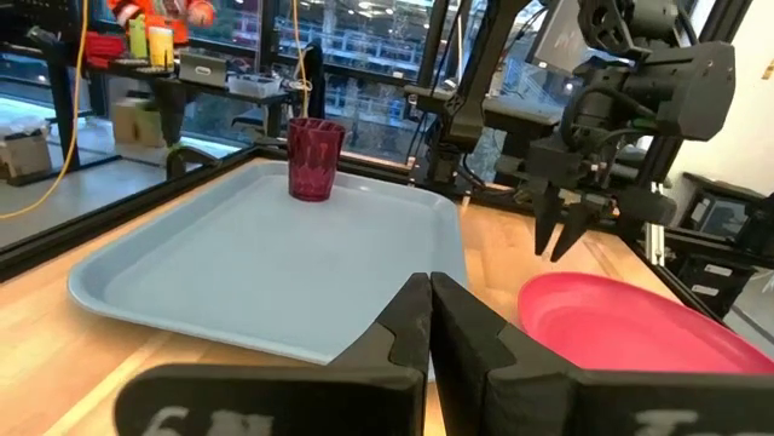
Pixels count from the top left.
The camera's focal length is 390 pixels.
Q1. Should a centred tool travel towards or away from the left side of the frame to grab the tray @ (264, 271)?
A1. towards

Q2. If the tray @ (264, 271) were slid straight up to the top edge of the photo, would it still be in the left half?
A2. yes

